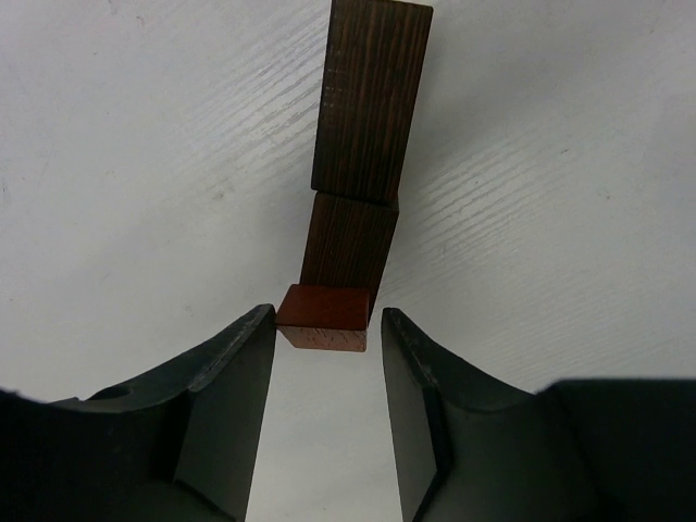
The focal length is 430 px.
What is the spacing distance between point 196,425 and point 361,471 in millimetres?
187

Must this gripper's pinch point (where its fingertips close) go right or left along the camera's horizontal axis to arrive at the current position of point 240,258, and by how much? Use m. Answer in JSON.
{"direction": "left", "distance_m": 0.040}

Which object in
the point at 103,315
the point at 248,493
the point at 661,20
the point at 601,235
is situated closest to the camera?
the point at 248,493

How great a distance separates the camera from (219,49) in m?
0.155

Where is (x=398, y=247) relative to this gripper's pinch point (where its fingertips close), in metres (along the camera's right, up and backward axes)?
(0.029, 0.026, -0.031)

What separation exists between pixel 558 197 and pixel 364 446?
0.515ft

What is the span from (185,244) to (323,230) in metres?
0.075

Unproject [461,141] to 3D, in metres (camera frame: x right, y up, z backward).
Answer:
(0.045, 0.048, -0.161)

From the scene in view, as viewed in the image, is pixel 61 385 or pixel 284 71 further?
pixel 61 385

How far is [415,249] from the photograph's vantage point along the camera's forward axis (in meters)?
0.180

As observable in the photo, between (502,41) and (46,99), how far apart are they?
17.7cm

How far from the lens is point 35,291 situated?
0.208 meters

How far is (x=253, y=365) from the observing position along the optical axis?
12.1 centimetres

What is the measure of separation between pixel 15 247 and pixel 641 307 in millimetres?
285

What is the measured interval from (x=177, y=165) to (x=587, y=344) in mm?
196

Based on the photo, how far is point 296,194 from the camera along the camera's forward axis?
0.575 ft

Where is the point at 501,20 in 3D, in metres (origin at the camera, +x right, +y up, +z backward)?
(0.054, 0.085, -0.144)

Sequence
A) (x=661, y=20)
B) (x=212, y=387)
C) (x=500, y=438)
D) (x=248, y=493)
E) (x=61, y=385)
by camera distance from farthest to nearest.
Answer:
(x=61, y=385) → (x=661, y=20) → (x=248, y=493) → (x=212, y=387) → (x=500, y=438)

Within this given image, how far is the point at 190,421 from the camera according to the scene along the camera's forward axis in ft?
0.237

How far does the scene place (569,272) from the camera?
0.178 metres

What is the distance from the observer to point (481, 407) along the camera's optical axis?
2.52 inches

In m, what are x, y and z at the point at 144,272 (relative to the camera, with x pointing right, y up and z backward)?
(-0.093, -0.002, -0.197)

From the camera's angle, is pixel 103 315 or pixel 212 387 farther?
pixel 103 315

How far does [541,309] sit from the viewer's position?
0.611 ft

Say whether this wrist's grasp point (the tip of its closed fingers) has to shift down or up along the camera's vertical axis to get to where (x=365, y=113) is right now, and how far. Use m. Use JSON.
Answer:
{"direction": "up", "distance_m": 0.065}

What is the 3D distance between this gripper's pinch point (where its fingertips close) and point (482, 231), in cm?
7.4
